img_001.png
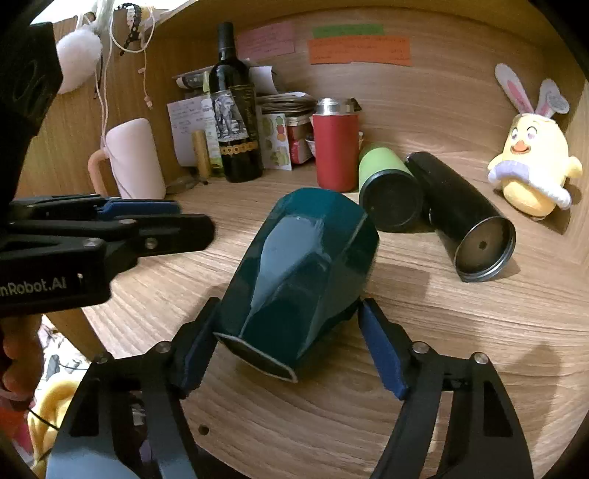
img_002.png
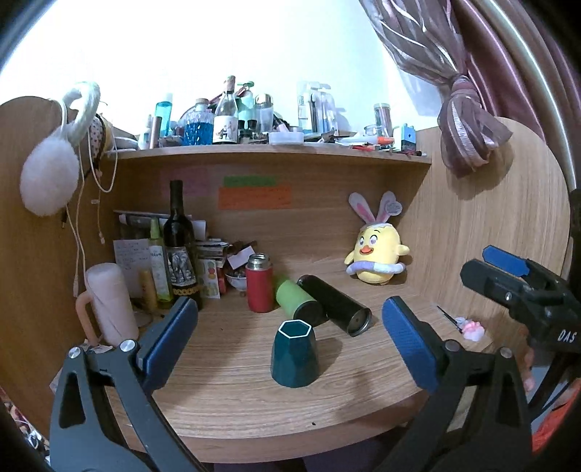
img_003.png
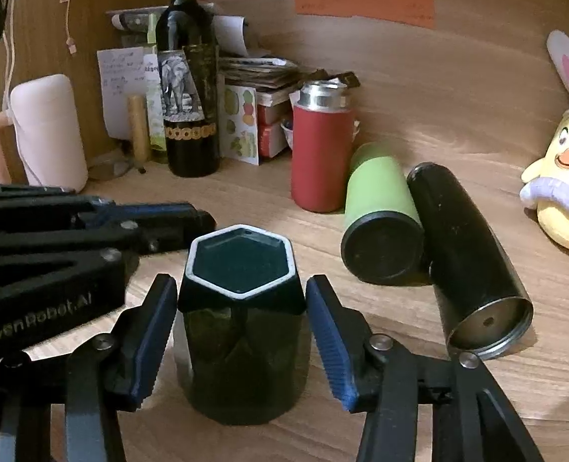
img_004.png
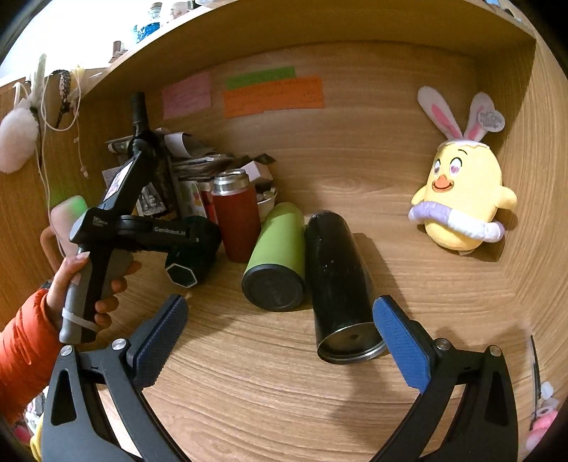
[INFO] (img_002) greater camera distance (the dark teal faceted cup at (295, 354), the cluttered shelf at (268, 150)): the cluttered shelf
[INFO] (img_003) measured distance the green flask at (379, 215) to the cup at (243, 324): 13.5 centimetres
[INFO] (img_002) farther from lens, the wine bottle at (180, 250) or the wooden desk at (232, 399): the wine bottle
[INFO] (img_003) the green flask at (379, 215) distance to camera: 20.6 centimetres
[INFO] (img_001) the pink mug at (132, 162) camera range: 26.9 centimetres
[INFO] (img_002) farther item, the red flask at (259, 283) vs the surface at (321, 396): the red flask at (259, 283)
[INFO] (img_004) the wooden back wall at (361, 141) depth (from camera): 35.8 centimetres
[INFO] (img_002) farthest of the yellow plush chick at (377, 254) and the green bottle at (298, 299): the yellow plush chick
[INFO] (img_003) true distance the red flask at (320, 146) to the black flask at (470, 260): 16.8 centimetres
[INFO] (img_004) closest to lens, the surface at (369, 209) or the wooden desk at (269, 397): the wooden desk at (269, 397)
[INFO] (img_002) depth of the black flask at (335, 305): 41.3 centimetres
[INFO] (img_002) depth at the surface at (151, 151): 34.1 centimetres
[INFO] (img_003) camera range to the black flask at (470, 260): 17.5 centimetres
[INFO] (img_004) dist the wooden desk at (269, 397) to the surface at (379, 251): 25.2 centimetres
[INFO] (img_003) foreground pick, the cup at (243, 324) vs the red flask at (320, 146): the cup
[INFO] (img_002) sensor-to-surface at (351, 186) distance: 66.6 centimetres
